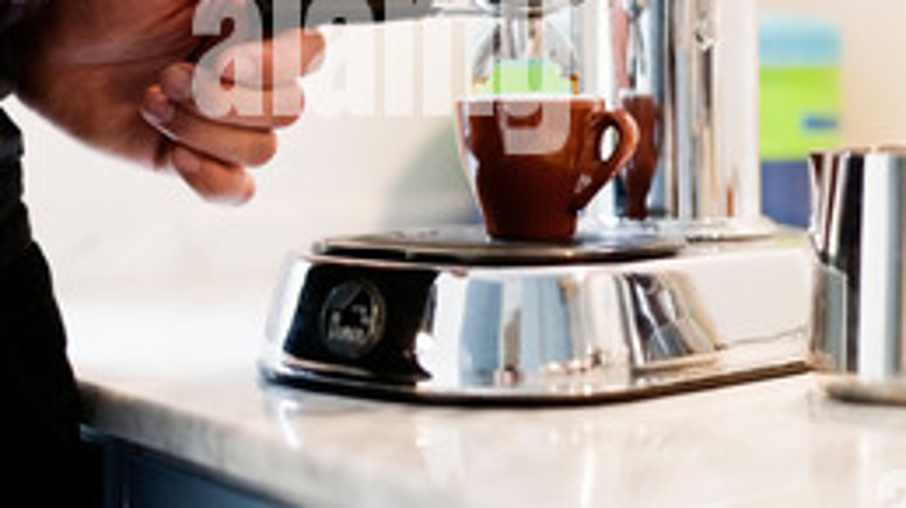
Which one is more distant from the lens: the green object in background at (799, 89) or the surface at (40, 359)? green object in background at (799, 89)
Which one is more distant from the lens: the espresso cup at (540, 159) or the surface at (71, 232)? surface at (71, 232)
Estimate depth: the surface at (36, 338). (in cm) 133.9
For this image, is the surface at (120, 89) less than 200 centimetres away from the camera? Yes
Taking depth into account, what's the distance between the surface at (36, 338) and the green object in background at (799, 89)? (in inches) 31.0
